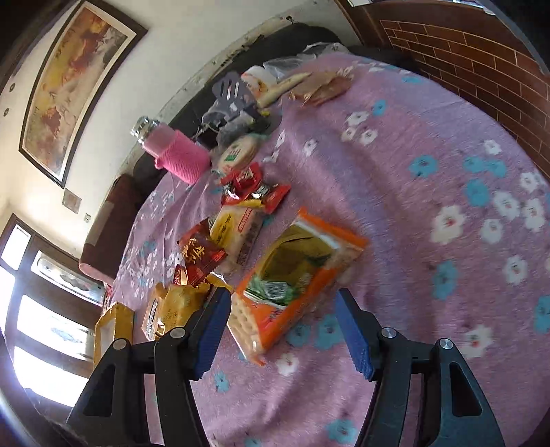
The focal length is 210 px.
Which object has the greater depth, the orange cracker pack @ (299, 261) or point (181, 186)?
Probably point (181, 186).
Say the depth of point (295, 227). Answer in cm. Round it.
Depth: 15 cm.
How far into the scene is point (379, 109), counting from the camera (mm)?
179 mm from the camera.
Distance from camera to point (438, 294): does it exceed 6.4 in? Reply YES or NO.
NO
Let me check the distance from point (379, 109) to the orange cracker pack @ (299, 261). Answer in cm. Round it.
~18 cm
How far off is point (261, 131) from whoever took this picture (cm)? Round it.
33 cm from the camera.
